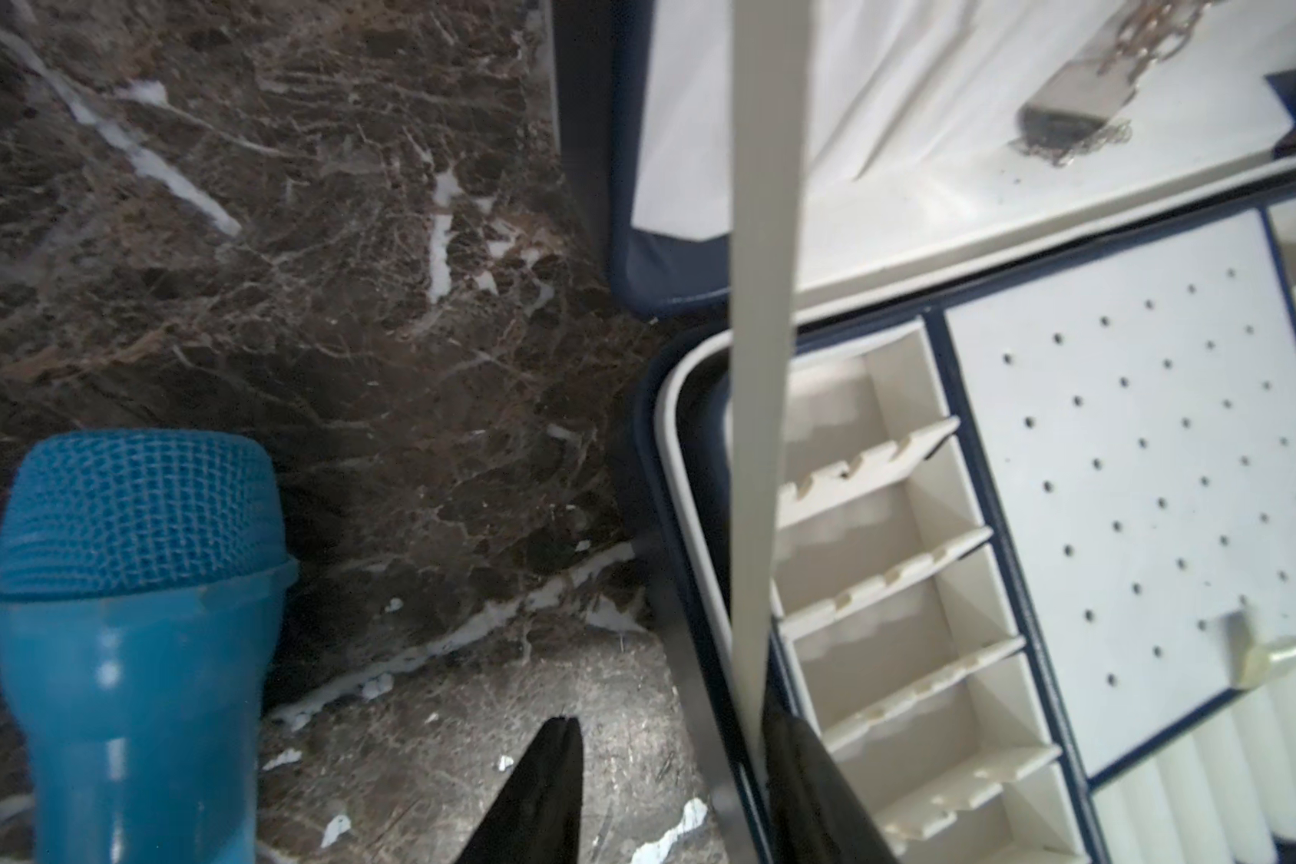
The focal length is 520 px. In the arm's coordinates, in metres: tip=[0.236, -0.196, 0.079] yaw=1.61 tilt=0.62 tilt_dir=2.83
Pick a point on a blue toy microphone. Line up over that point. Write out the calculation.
Blue toy microphone: at (144, 571)
Going straight down, the gripper lands at: (620, 643)
Offset right in the image ≈ -0.098 m
Offset up in the image ≈ 0.028 m
Image right, in the arm's axes = (cos(yaw), sin(yaw)) = (cos(1.61), sin(1.61)) = (-0.039, 0.999)
Image up, in the arm's axes = (-sin(yaw), cos(yaw)) = (-0.999, -0.039)
Move = offset right * image right + offset up * image up = -0.098 * (-0.039, 0.999) + 0.028 * (-0.999, -0.039) = (-0.024, -0.099) m
New position = tip + move = (0.236, -0.196) + (-0.024, -0.099) = (0.212, -0.295) m
Length of the move = sqrt((-0.024)^2 + (-0.099)^2) = 0.102 m
Lined up before the move (within 0.02 m)? 0.102 >= 0.02, so no
